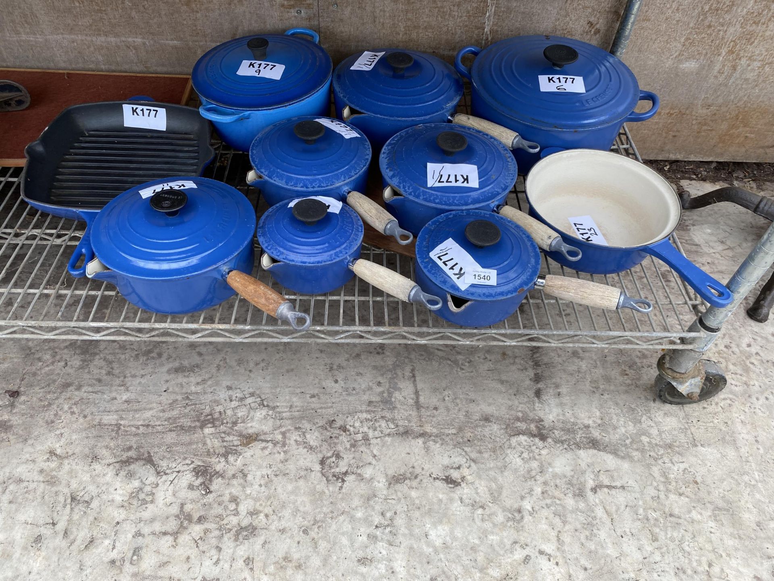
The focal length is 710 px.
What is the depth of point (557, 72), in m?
1.130
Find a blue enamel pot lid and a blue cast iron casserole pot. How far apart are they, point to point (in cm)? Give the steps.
Blue enamel pot lid: at (550, 105), depth ~ 109.7 cm
Blue cast iron casserole pot: at (262, 82), depth ~ 111.0 cm
Gap across the image ~ 44.7 cm
Depth gap = 111.0 - 109.7 = 1.3 cm
Straight-line distance = sqrt(gap across the image**2 + depth gap**2) = sqrt(44.7**2 + 1.3**2) = 44.7 cm
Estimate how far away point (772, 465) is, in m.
1.131
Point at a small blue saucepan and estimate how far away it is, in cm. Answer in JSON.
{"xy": [494, 270], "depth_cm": 94.8}
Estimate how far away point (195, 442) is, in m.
1.126
